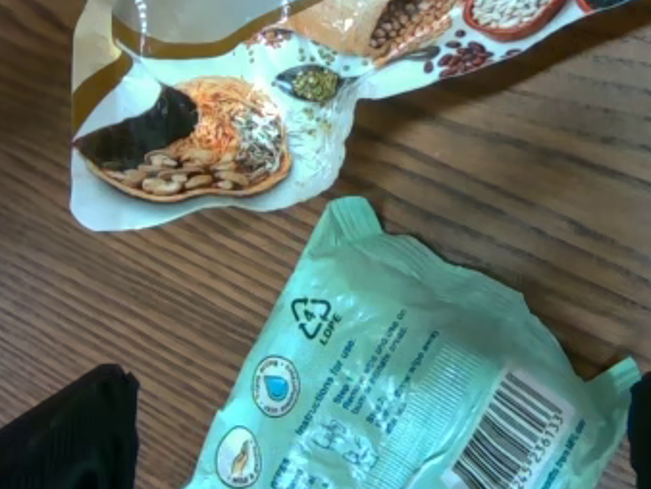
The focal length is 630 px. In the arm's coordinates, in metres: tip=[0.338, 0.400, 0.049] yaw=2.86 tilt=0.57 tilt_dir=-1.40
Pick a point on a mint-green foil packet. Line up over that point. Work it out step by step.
Mint-green foil packet: pixel (395, 378)
Spot straight below the gripper: (443, 356)
Offset right in the image ≈ -0.010 m
Offset up in the image ≈ -0.005 m
Image right, in the arm's axes = (cos(yaw), sin(yaw)) = (cos(2.86), sin(2.86)) = (-0.961, 0.278)
Image up, in the arm's axes = (-sin(yaw), cos(yaw)) = (-0.278, -0.961)
Move = offset right × image right + offset up × image up = -0.010 × (-0.961, 0.278) + (-0.005) × (-0.278, -0.961) = (0.011, 0.002) m
Goal = tip + move = (0.338, 0.400) + (0.011, 0.002) = (0.349, 0.402) m
Length of the move = √(0.011² + 0.002²) = 0.011 m
Lined up to begin with (within 0.02 m)? 0.011 < 0.02, so yes
